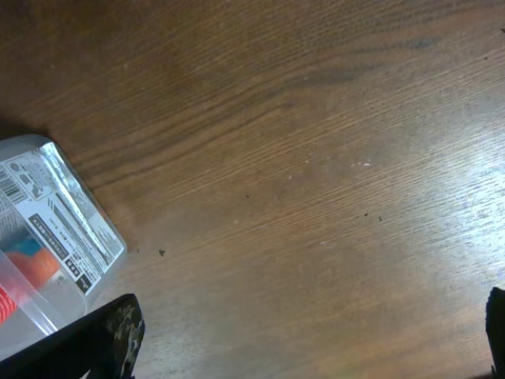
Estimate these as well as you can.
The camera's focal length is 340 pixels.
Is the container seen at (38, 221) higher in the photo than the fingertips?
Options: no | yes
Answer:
yes
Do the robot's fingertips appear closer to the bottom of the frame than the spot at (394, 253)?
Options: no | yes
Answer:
yes
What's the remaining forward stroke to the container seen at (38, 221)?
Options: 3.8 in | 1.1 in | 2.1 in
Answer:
3.8 in
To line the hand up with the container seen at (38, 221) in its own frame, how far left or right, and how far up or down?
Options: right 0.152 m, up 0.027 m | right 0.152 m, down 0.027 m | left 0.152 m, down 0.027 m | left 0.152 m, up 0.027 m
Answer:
left 0.152 m, down 0.027 m
